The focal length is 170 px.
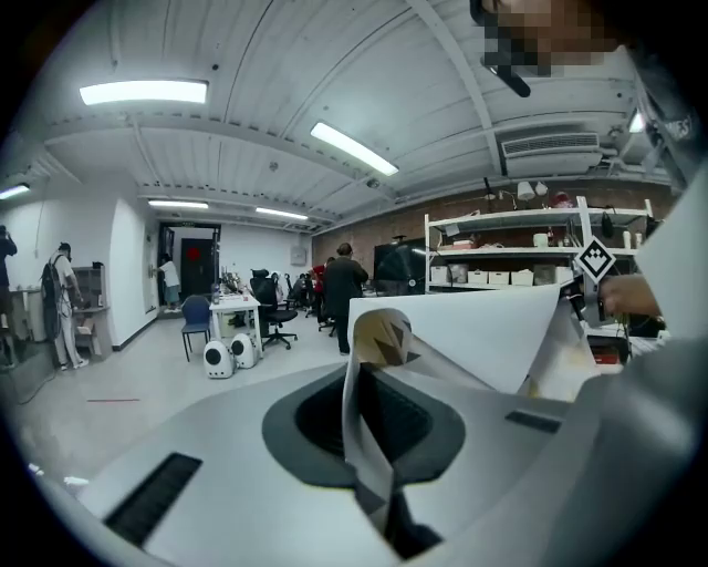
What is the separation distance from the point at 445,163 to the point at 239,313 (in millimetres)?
4654

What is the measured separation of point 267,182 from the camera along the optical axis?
2.67 metres

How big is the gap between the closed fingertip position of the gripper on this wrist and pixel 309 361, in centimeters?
223.2

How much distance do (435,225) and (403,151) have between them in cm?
116.6

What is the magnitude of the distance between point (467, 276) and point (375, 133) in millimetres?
2141

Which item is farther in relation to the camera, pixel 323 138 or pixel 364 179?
pixel 364 179

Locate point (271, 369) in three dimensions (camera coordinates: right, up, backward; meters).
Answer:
(-1.023, -1.040, -1.739)

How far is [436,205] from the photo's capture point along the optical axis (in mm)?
2713

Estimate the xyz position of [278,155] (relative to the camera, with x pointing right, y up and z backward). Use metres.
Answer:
(-1.165, 1.878, -1.982)

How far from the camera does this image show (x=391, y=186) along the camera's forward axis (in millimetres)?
3040

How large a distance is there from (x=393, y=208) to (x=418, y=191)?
63.7cm

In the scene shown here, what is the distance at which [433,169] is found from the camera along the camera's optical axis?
7.635 ft

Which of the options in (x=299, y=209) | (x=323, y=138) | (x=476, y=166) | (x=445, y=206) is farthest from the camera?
(x=299, y=209)

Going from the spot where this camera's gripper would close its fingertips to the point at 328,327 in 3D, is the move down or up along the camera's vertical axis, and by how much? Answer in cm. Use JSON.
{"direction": "down", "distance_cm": 90.5}

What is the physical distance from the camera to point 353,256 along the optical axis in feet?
14.32

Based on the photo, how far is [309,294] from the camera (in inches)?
166.24

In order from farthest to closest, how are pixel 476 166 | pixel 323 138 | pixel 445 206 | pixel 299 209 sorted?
1. pixel 299 209
2. pixel 445 206
3. pixel 476 166
4. pixel 323 138

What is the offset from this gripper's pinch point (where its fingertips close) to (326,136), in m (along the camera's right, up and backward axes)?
(-0.304, 1.482, -1.206)

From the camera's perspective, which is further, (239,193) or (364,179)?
(239,193)

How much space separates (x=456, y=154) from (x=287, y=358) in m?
3.71

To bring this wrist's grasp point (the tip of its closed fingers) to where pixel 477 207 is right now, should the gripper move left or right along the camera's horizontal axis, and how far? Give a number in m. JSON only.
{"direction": "right", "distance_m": 1.912}

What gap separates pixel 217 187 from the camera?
97.73 inches

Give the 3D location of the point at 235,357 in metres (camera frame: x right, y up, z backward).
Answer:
(-1.429, -0.875, -1.605)

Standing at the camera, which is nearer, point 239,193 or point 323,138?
point 323,138

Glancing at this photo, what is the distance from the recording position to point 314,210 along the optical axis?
13.900 ft

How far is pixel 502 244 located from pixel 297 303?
5287 mm

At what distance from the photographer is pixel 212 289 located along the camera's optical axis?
5.567 ft
